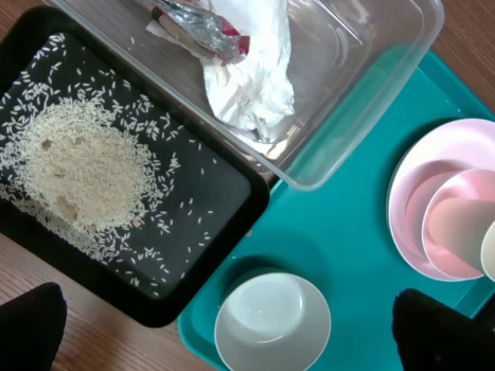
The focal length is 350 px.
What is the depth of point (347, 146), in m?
0.272
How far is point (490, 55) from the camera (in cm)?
39.0
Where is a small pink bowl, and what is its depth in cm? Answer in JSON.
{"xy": [480, 184], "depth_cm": 36.3}
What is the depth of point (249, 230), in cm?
36.5
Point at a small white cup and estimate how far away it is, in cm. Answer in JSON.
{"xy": [273, 319], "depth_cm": 38.9}
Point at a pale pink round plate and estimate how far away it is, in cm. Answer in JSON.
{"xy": [471, 143], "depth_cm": 38.7}
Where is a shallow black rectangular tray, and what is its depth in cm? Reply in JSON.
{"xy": [45, 21], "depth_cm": 31.5}
